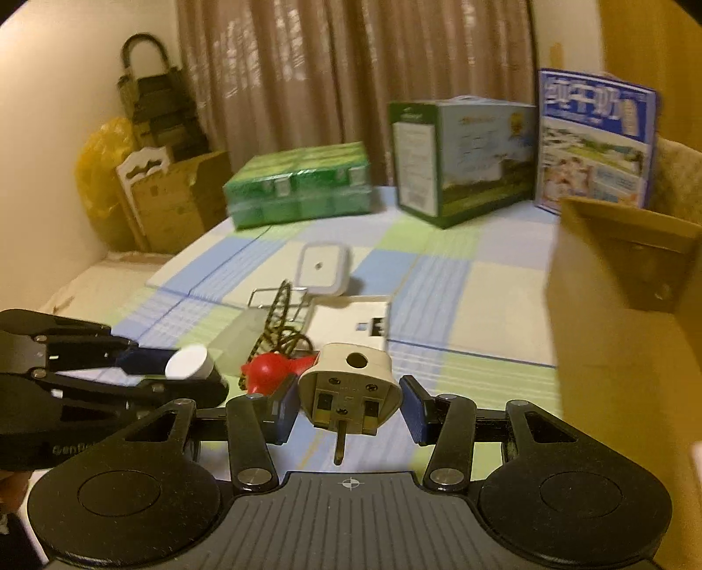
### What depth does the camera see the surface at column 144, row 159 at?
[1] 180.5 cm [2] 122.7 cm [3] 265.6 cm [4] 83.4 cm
[2] 122.7 cm

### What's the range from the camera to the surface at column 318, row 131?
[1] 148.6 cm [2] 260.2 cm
[1] 148.6 cm

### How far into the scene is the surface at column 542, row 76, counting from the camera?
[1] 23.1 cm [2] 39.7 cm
[2] 39.7 cm

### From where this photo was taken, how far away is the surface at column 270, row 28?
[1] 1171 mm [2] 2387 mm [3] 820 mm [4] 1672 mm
[1] 1171 mm

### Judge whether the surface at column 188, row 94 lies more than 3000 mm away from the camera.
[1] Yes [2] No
[2] No

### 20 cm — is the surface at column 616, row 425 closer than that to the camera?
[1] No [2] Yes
[2] Yes

